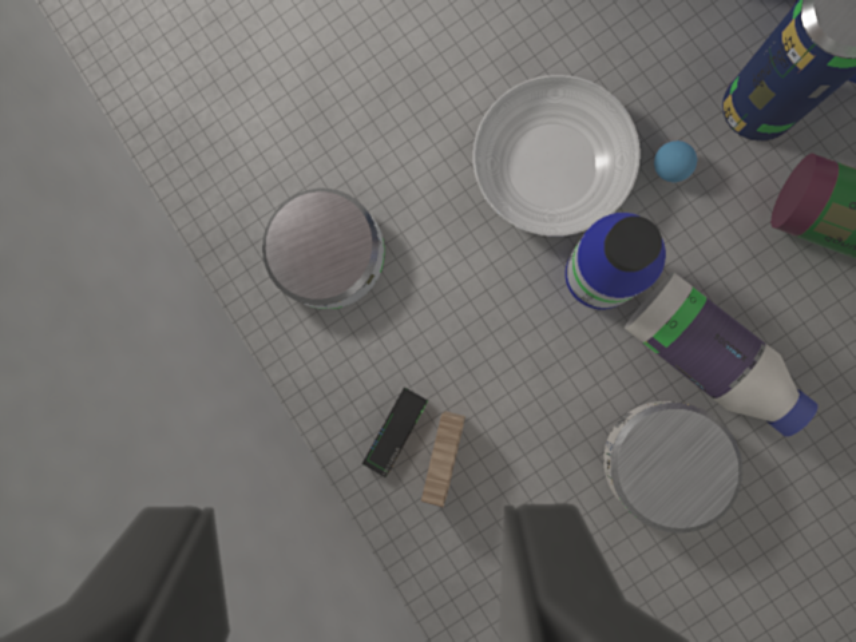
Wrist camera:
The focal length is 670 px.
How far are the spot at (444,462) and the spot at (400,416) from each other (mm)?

approx. 53 millimetres

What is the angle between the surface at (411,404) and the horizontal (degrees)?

approx. 0°

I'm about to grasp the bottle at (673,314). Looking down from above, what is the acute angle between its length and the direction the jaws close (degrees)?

approx. 41°

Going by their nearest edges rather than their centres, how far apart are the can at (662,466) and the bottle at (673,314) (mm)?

approx. 10 millimetres

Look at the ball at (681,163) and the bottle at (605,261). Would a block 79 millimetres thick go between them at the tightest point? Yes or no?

no

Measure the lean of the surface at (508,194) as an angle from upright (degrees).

approx. 59°

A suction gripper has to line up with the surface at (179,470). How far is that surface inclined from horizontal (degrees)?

approx. 90°

